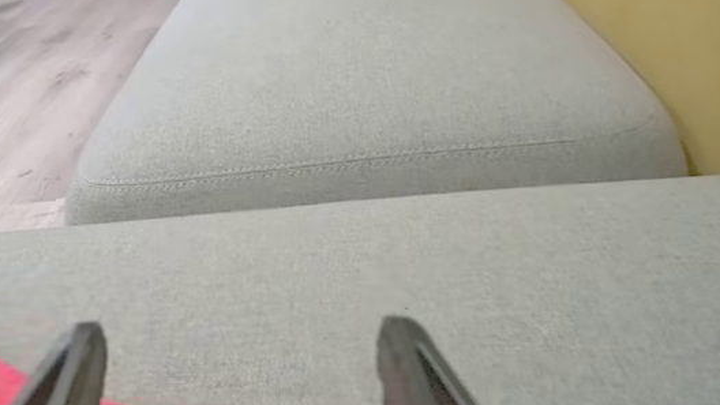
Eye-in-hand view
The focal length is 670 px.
Range to the spot at pixel x=719, y=262? Reply in plain English. Answer: Around 36.0 cm.
The spot at pixel x=0, y=26 and the spot at pixel x=662, y=239: distance? Reply in plain English. Answer: roughly 294.0 cm
does the spot at pixel x=393, y=157 sit closer to the lens than the spot at pixel x=330, y=243 does
Write 1 for yes and 0 for no. Answer: 0
How much deeper does the spot at pixel x=396, y=92 sit in the image than the spot at pixel x=662, y=239? Reply in plain English. Answer: Roughly 26.8 cm.
What's the range from the camera to the spot at pixel x=0, y=26? Reply in plain English. Answer: Approximately 269.6 cm.
Depth reading at the spot at pixel x=115, y=48? Reply in plain English. Answer: Looks like 220.0 cm.
